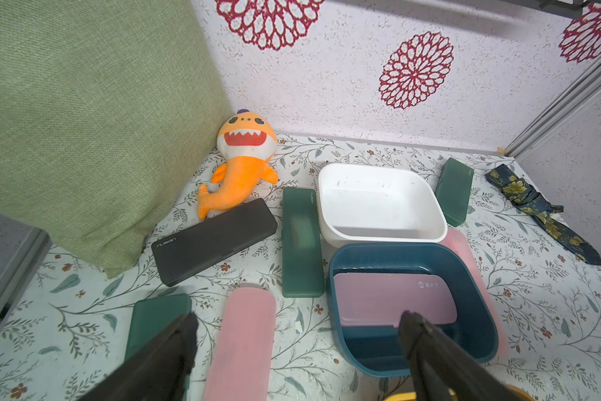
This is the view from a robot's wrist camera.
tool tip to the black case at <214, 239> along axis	24.0 centimeters
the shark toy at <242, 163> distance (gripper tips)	35.8 centimeters
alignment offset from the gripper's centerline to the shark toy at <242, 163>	11.5 centimeters left, 4.5 centimeters down
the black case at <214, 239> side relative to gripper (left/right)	left
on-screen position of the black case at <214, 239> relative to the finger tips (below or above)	above
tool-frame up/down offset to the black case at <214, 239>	13.6 centimeters down
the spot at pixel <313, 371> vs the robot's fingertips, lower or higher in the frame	lower
